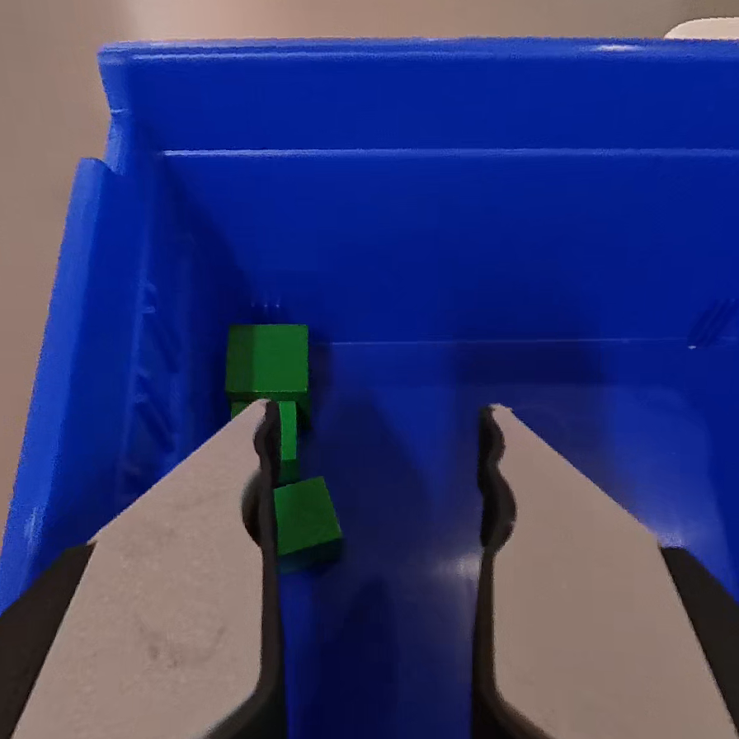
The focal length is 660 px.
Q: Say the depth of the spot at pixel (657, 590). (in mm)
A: 81 millimetres
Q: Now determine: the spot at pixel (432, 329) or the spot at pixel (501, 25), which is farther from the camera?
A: The spot at pixel (501, 25)
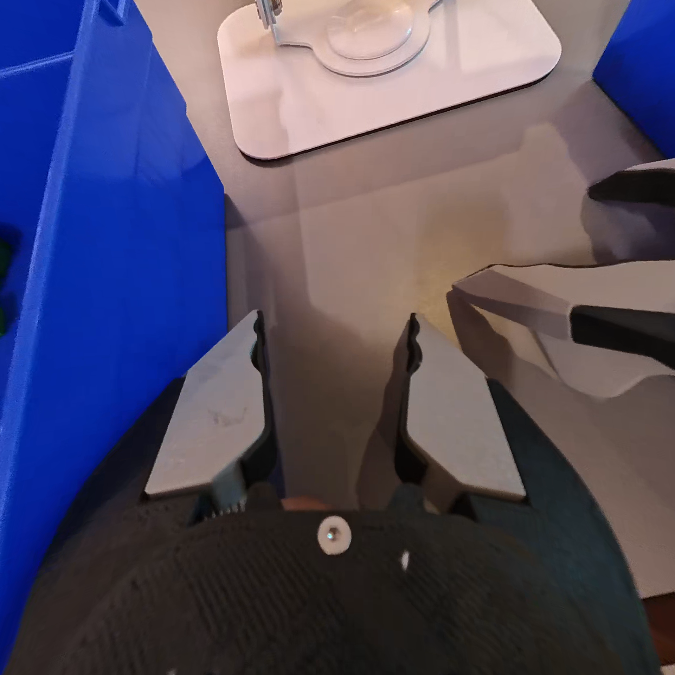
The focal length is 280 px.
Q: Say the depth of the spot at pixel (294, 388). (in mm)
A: 152 millimetres
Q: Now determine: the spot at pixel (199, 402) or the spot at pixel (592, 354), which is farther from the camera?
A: The spot at pixel (592, 354)
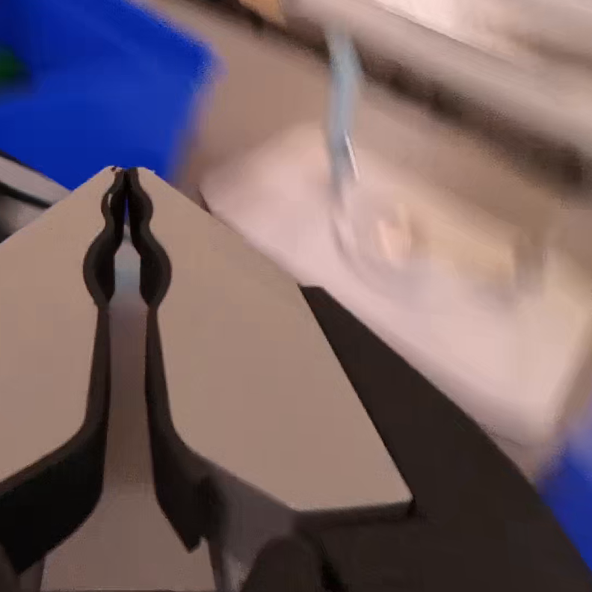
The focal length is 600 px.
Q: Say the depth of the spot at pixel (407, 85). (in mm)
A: 893 millimetres
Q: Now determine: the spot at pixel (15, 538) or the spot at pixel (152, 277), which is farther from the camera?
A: The spot at pixel (152, 277)
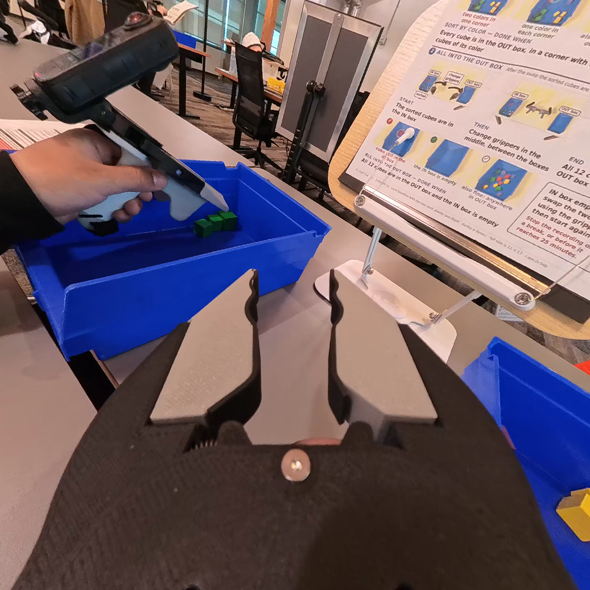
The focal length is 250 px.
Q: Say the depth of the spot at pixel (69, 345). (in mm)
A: 181 millimetres
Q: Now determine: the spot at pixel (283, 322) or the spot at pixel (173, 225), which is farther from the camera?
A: The spot at pixel (173, 225)
